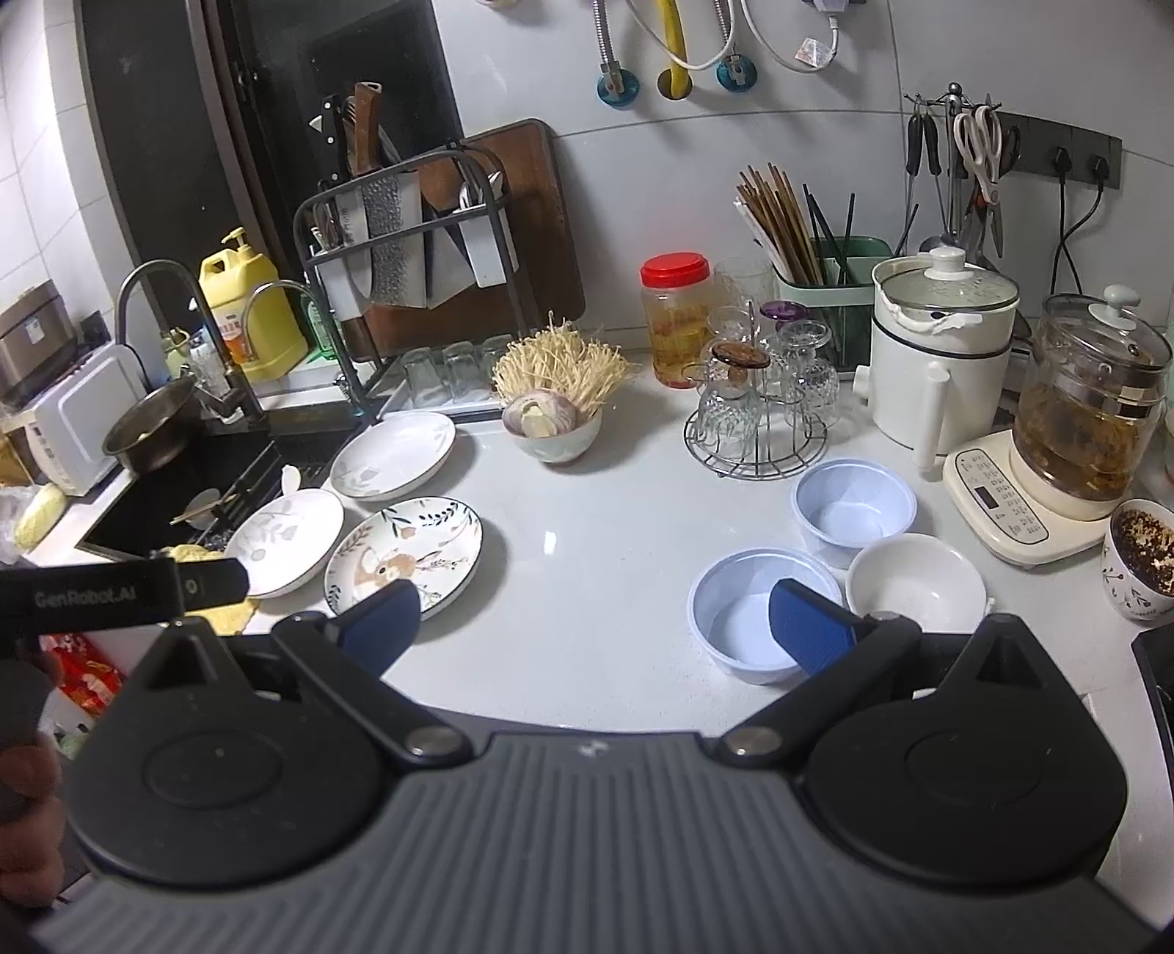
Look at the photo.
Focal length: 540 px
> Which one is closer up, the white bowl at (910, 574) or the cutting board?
the white bowl
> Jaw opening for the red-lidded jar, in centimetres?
8.2 centimeters
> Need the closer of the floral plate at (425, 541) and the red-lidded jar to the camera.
the floral plate
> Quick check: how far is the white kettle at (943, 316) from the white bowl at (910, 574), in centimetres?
24.7 centimeters
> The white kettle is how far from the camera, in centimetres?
43.2 centimeters
